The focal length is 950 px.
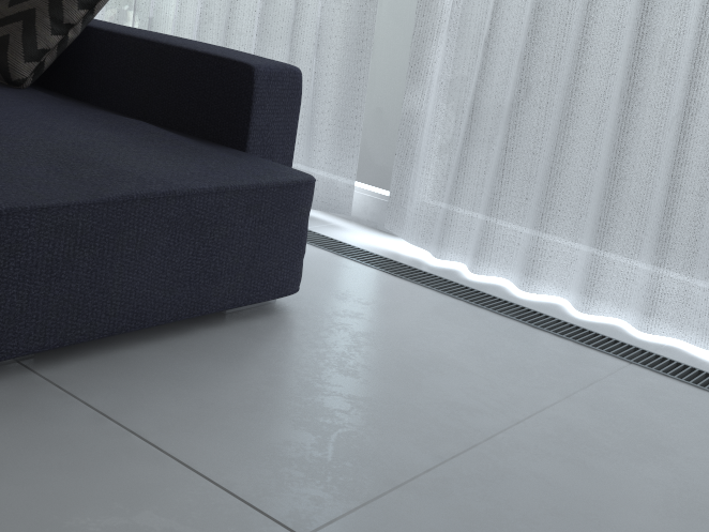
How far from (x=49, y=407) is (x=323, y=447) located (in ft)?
1.39

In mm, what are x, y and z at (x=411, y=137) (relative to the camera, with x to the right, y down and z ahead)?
(160, -359, 2629)

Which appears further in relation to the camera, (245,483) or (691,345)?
(691,345)

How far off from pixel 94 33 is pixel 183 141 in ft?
2.06

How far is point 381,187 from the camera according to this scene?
2905mm

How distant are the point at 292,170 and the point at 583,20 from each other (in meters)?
0.81

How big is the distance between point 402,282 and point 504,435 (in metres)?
0.82

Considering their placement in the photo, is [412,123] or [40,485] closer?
[40,485]

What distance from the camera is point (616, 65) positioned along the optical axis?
2246 millimetres

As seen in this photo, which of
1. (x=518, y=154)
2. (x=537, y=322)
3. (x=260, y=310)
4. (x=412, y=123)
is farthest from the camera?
(x=412, y=123)

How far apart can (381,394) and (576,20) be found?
1107 millimetres

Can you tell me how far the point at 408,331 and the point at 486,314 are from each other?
274mm

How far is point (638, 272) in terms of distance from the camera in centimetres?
227

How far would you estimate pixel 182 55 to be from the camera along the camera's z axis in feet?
7.50

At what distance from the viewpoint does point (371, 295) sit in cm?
226

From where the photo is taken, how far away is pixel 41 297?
1569 mm

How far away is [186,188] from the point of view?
1.75 metres

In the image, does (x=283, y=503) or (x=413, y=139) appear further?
(x=413, y=139)

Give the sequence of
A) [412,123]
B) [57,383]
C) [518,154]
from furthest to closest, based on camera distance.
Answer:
[412,123], [518,154], [57,383]

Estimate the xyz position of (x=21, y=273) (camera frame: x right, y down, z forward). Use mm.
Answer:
(-523, 9, 1527)

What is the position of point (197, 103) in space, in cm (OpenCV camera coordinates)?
(-38, -39, 227)

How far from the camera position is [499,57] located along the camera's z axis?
242cm

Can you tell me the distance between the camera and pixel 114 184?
168 centimetres
